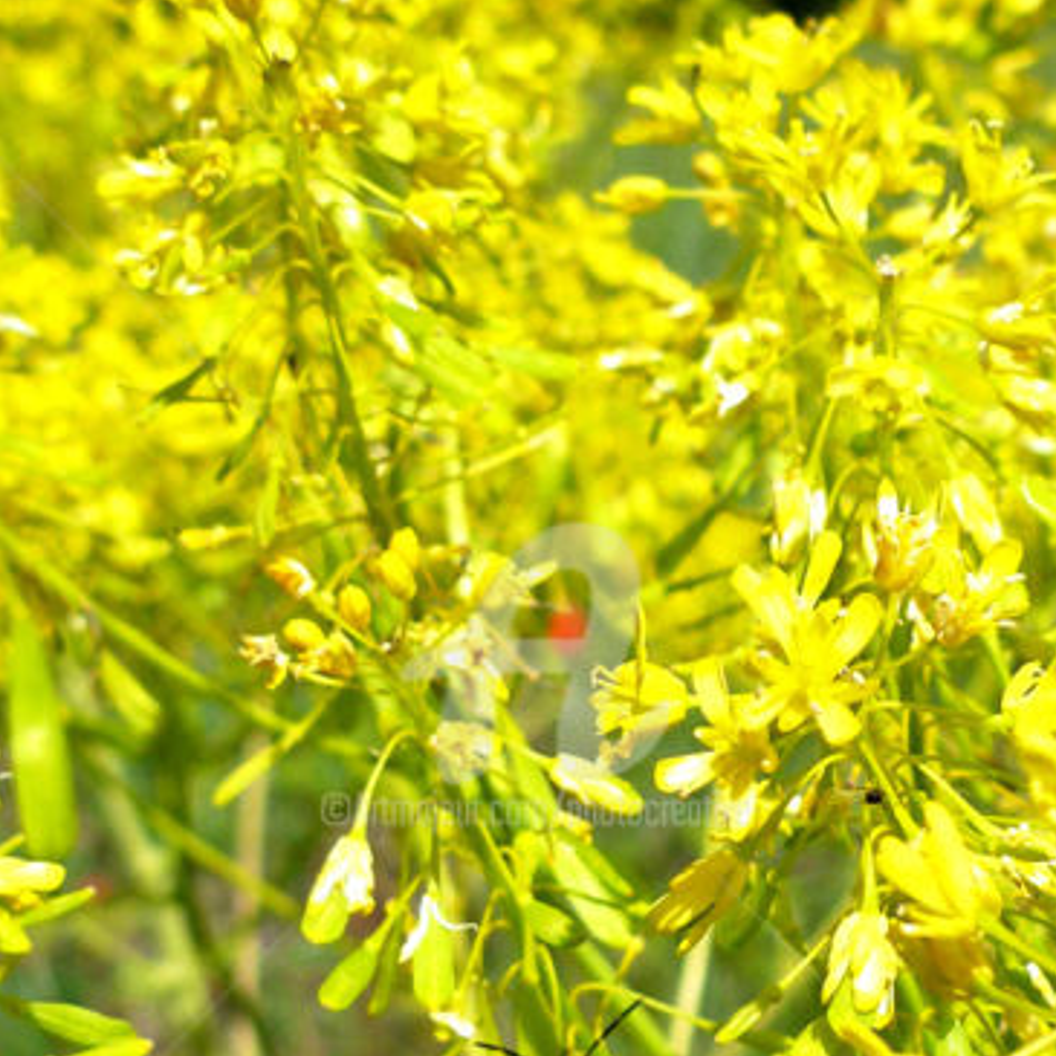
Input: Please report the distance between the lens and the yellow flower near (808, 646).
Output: 8.8 centimetres
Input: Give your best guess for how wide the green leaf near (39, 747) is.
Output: 0.3 centimetres
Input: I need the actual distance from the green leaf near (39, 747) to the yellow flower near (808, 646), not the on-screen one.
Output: 4.1 centimetres
